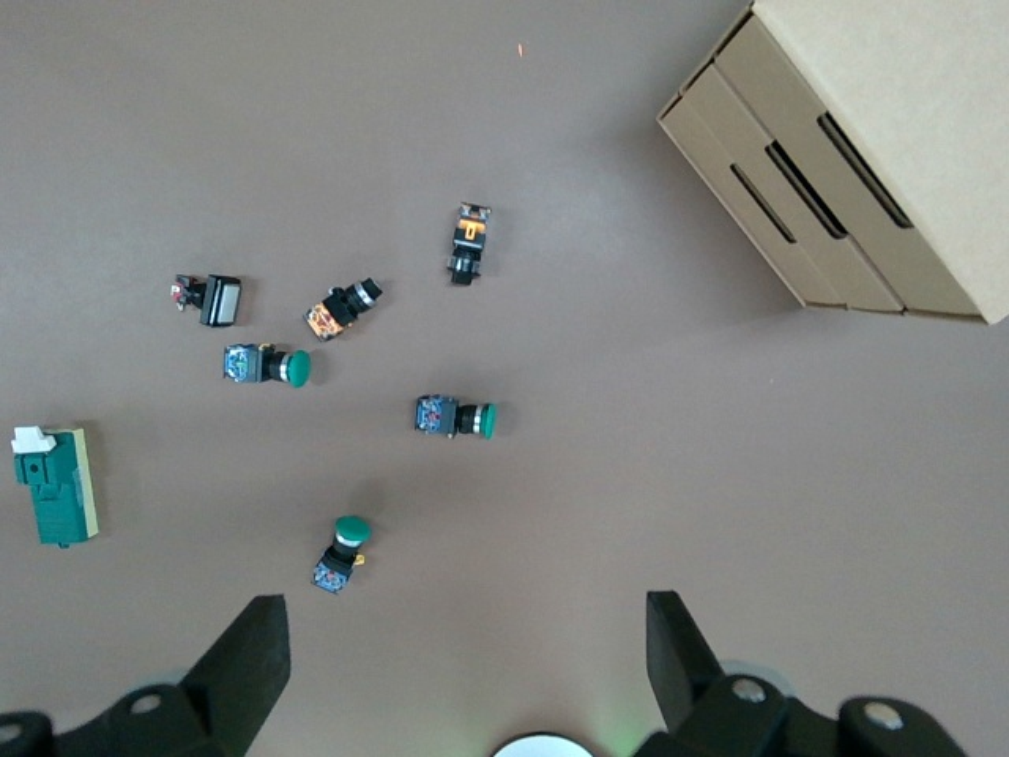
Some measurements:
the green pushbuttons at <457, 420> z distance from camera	62.0 centimetres
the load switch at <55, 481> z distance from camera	61.8 centimetres
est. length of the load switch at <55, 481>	12.5 centimetres
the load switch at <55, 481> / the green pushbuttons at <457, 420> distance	41.7 centimetres
